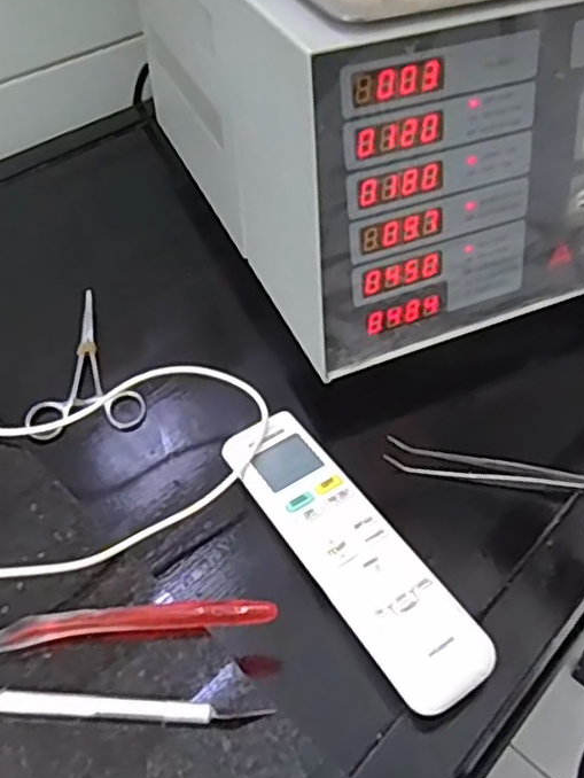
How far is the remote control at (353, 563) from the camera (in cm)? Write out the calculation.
Edge pixels: (260, 446), (472, 692)
Actual size parallel to the image plane ≈ 16.4 cm
Size in pixels = √((472 − 260)² + (692 − 446)²) = 325 px
Focal length ≈ 760 px
Depth = focal length × actual size ÷ size in pixels = 760 × 16.4 ÷ 325 = 38.4 cm
